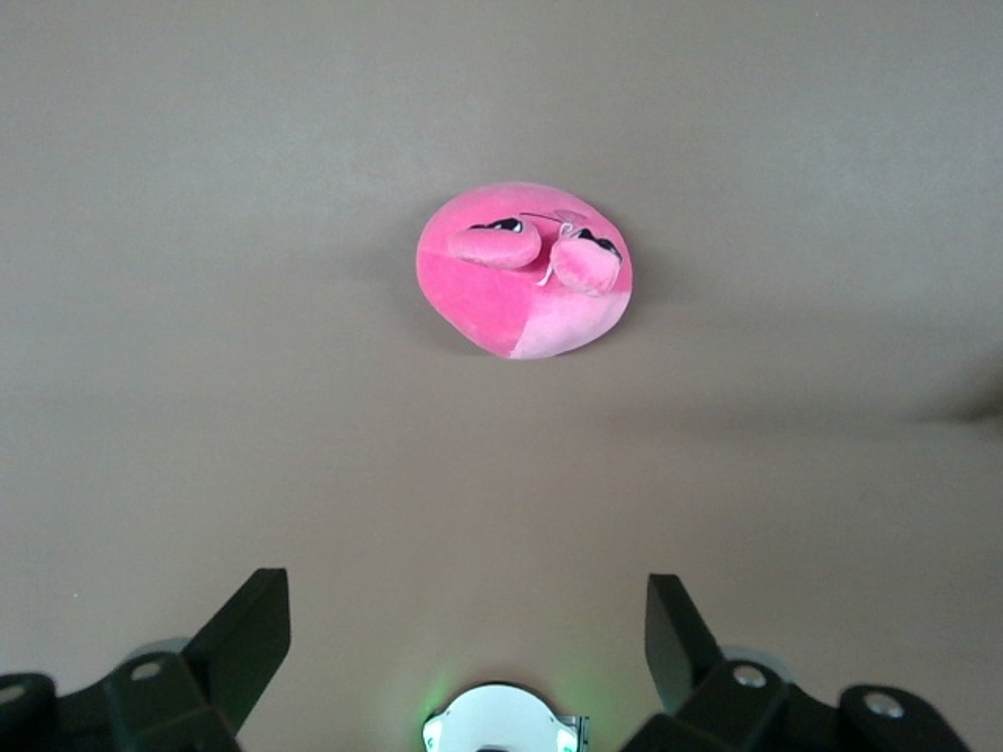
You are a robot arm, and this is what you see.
Give me the width of the pink toy, please. I need it in cm. -> 17.9
